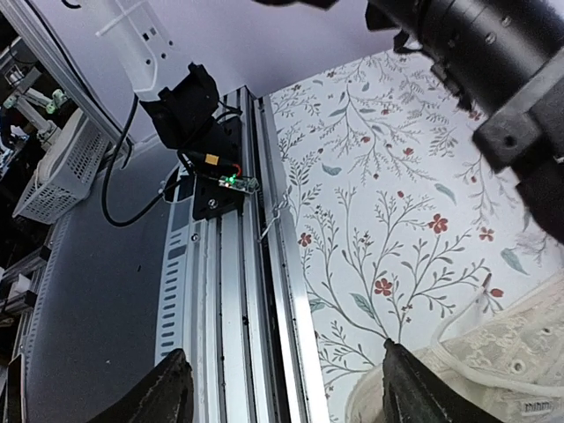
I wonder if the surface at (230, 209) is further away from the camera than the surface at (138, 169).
No.
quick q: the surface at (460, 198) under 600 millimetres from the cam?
Yes.
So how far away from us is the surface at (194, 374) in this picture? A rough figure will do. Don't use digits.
Two hundred forty-eight millimetres.
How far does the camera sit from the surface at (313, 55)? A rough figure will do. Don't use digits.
Five hundred twenty-three millimetres.
